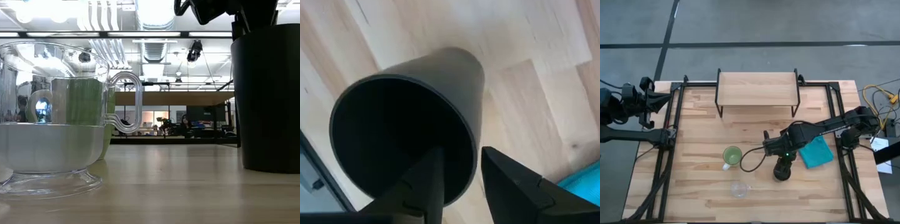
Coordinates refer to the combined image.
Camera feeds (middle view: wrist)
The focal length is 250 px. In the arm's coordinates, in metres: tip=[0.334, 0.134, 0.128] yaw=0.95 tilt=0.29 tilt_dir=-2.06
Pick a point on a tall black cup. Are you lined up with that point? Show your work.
Tall black cup: pixel (403, 130)
Spot straight below the gripper: (499, 79)
Gap right in the image: about -0.056 m
Gap up in the image: about -0.019 m
Image right, in the arm's axes = (cos(yaw), sin(yaw)) = (cos(0.95), sin(0.95)) = (0.582, 0.813)
Image up, in the arm's axes = (-sin(yaw), cos(yaw)) = (-0.813, 0.582)
Move = gap right * image right + gap up * image up = -0.056 * (0.582, 0.813) + (-0.019) * (-0.813, 0.582) = (-0.017, -0.057) m
Goal = tip + move = (0.334, 0.134) + (-0.017, -0.057) = (0.317, 0.077) m
Length of the move = sqrt((-0.017)^2 + (-0.057)^2) = 0.059 m
Lined up (within 0.02 m)? 0.059 >= 0.02, so no
